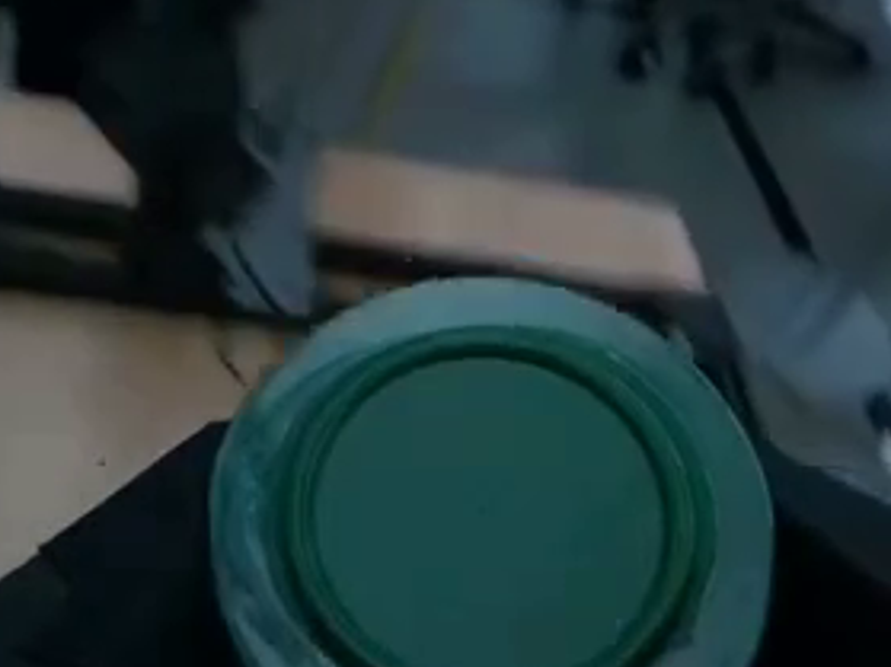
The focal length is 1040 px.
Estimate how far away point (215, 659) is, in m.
0.081
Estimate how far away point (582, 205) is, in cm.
79.9
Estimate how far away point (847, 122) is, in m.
2.670
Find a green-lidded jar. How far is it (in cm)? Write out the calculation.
Pixel: (493, 509)
Opposite edges: (215, 560), (771, 560)
Apparent size = 771 - 215 = 556 px
True size ≈ 4.1 cm
Distance = focal length · true size / apparent size = 1040 · 4.1 / 556 = 7.7 cm
